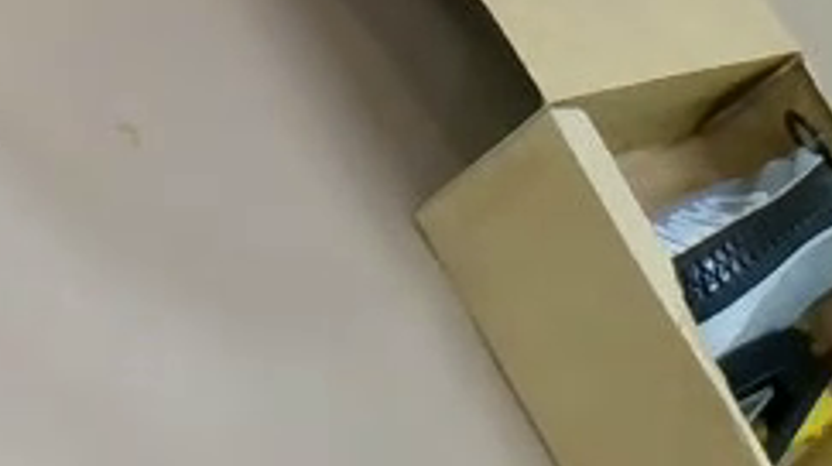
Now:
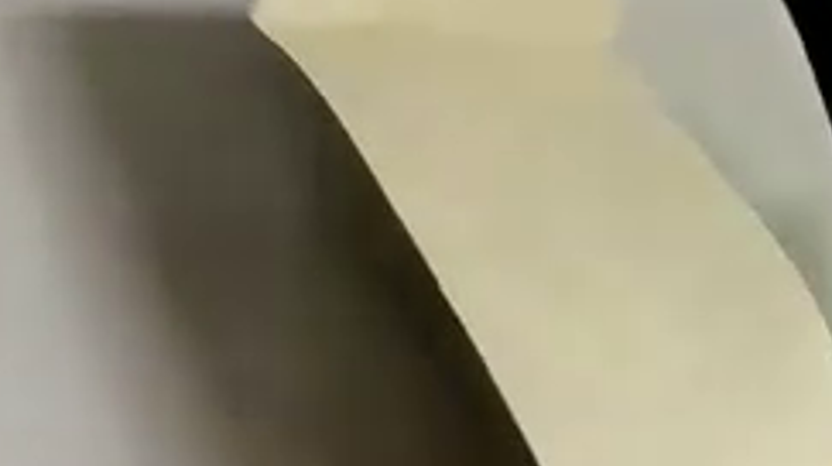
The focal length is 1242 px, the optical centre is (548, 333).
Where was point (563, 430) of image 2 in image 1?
out of view
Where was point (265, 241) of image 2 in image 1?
out of view
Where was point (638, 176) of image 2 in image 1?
out of view
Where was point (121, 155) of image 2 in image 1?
out of view
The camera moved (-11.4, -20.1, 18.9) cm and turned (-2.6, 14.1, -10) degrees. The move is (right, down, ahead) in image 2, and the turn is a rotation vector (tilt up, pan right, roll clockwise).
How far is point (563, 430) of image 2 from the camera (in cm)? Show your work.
Same point in image 1: out of view, so can't triangulate
Depth ≈ 26.1 cm
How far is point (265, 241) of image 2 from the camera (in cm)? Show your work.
Same point in image 1: out of view, so can't triangulate
Depth ≈ 32.1 cm
